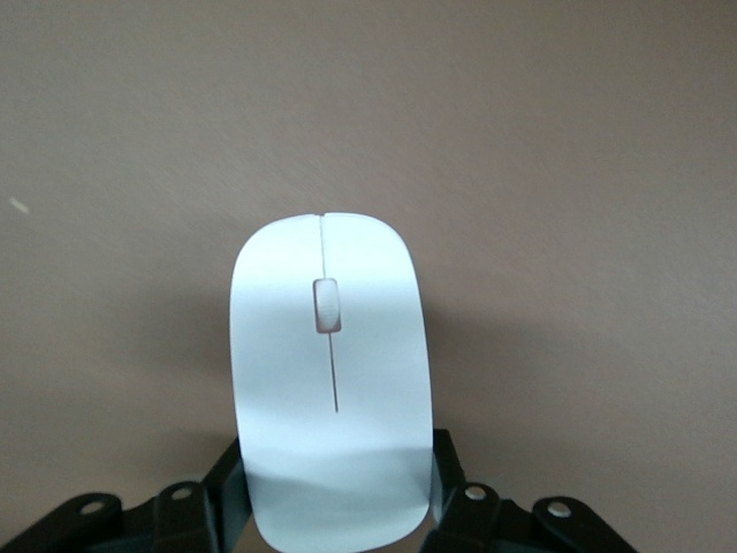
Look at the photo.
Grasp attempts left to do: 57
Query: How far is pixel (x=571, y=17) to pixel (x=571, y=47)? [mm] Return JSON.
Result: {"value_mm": 12}
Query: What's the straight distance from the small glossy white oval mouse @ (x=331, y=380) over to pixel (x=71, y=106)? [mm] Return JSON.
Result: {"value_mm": 143}
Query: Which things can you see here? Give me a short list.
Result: White computer mouse, black gripper fingers, brownish surface
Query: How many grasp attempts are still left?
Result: 57 grasp attempts
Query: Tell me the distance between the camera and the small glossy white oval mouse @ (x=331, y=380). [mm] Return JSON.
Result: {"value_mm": 131}
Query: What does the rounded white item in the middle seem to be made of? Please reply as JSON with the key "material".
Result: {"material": "plastic"}
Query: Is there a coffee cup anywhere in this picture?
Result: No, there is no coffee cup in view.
